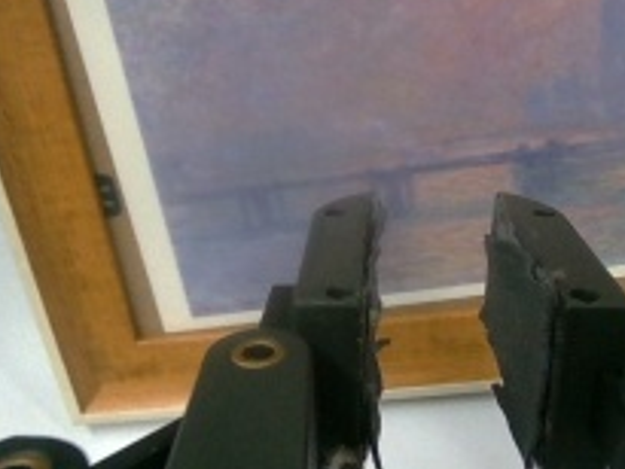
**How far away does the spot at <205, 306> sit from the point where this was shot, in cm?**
21.7 cm.

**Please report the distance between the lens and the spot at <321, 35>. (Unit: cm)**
17.6 cm.

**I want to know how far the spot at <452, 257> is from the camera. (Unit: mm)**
203 mm.

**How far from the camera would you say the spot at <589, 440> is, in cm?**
7.7 cm.

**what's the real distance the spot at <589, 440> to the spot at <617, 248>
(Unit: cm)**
13.7 cm.

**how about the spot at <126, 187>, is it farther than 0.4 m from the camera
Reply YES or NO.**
NO.

